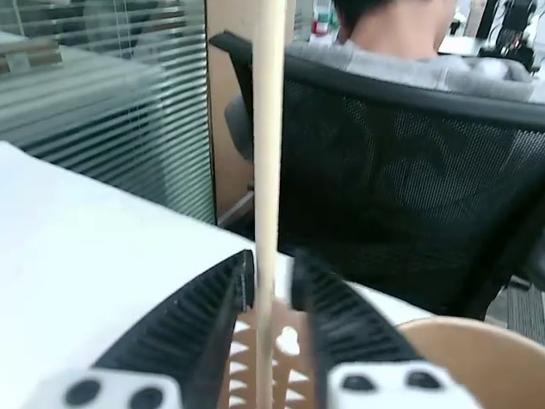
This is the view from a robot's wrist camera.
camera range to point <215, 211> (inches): 52
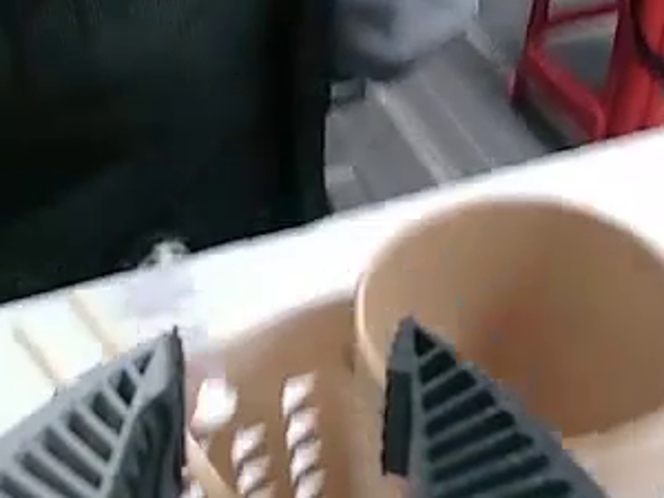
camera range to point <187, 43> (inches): 25
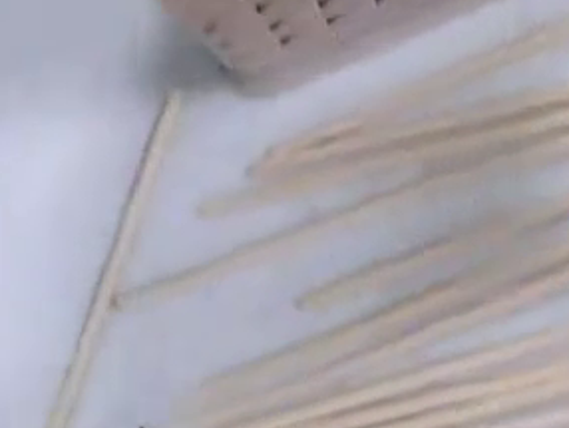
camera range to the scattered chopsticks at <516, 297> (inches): 12
